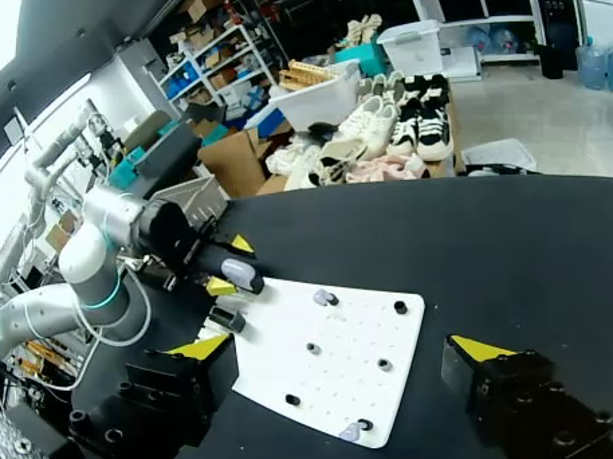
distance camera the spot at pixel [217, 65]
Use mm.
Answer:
3322 millimeters.
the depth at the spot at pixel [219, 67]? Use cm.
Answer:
336.6 centimeters.
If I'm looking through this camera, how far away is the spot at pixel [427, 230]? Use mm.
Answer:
326 millimeters.
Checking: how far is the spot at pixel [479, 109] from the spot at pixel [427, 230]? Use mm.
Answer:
2027 millimeters.
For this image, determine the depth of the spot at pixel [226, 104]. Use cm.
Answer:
372.2 centimeters.
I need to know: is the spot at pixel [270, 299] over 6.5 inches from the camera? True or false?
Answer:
True.
